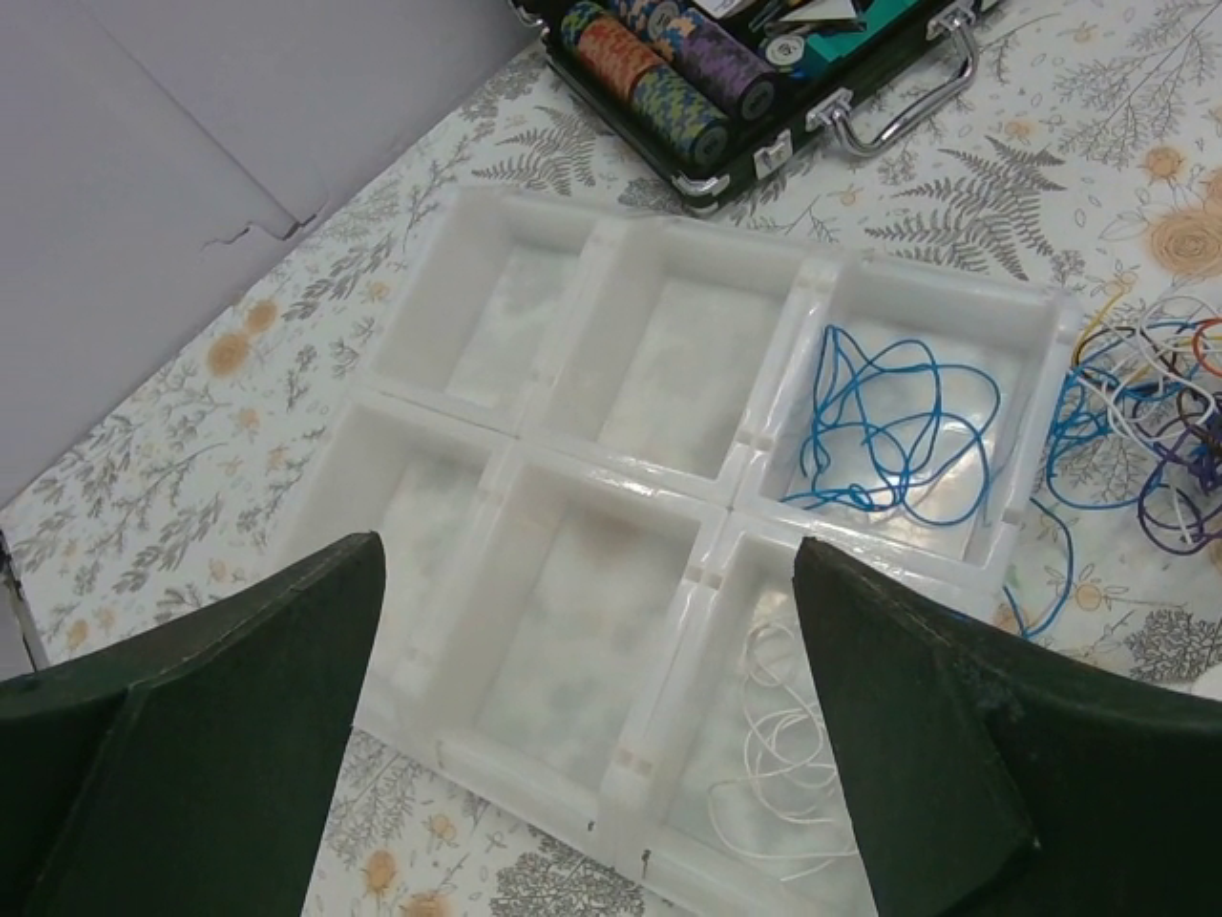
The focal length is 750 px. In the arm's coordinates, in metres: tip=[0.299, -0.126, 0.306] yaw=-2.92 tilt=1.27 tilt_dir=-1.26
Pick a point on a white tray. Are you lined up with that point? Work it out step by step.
White tray: pixel (569, 428)
Spot straight below the gripper: (737, 685)
Offset right in the picture ≈ -0.082 m
Offset up in the picture ≈ 0.140 m
Picture right, in the arm's axes = (cos(yaw), sin(yaw)) = (cos(-2.92), sin(-2.92)) = (-0.976, -0.220)
Picture up, in the arm's axes = (-sin(yaw), cos(yaw)) = (0.220, -0.976)
Move = offset right × picture right + offset up × picture up = -0.082 × (-0.976, -0.220) + 0.140 × (0.220, -0.976) = (0.111, -0.119) m
Goal = tip + move = (0.299, -0.126) + (0.111, -0.119) = (0.410, -0.245) m
Distance to move = √(0.111² + (-0.119)²) = 0.163 m
Lined up (within 0.02 m)? 0.163 ≥ 0.02, so no
